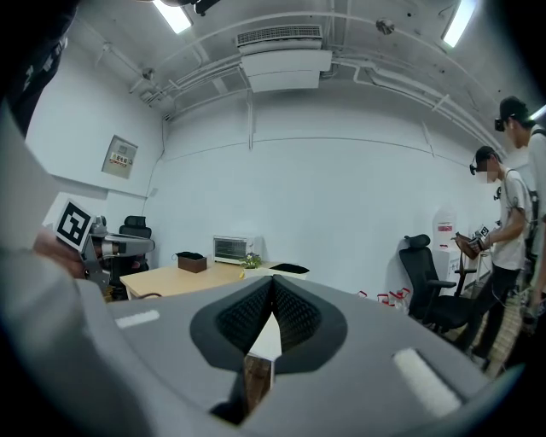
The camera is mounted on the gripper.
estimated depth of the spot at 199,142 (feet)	5.2
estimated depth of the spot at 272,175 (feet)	4.4
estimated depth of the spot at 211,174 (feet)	4.9
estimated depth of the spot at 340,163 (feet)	4.0
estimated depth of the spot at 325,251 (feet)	3.9
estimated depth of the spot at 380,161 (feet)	3.7
